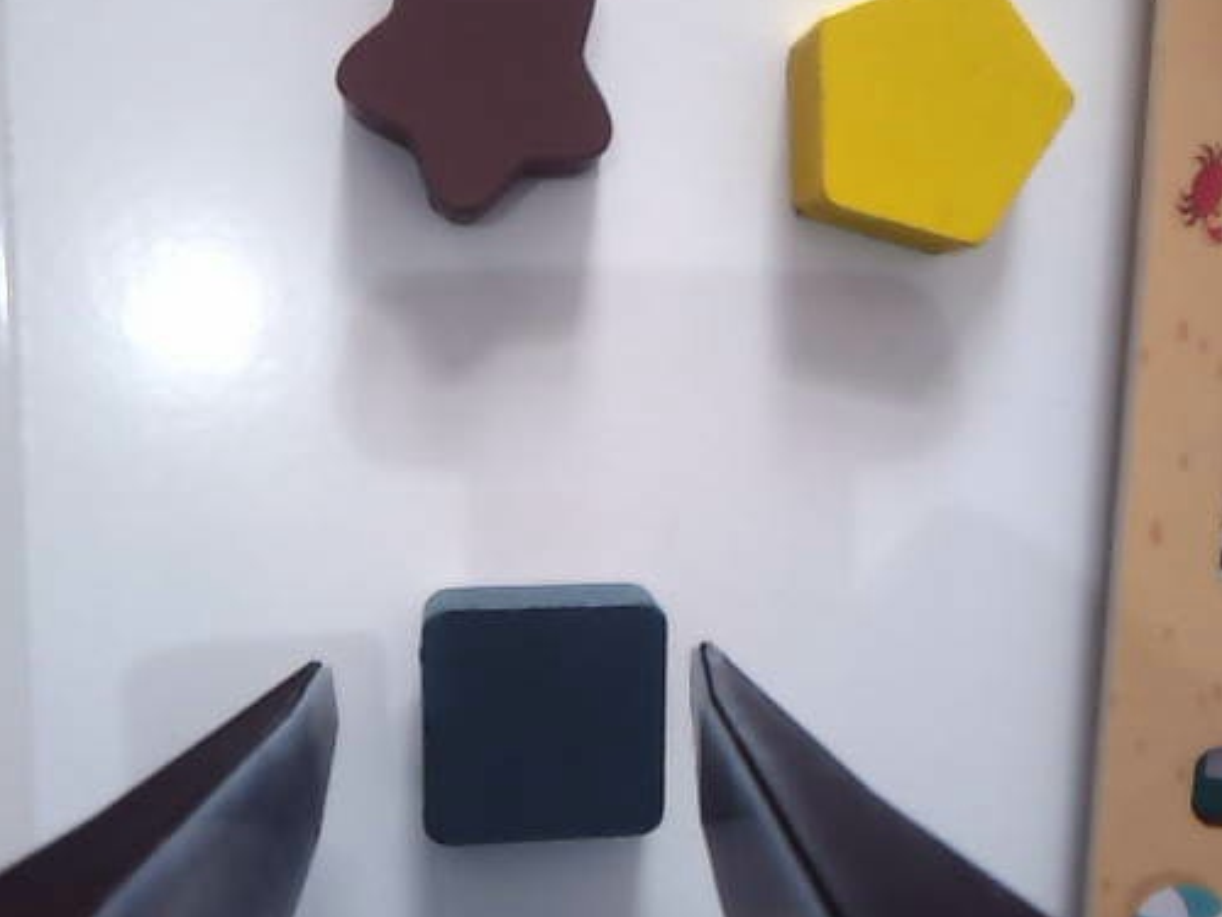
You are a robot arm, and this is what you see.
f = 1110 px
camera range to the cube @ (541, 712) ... 151mm
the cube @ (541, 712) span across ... 33mm
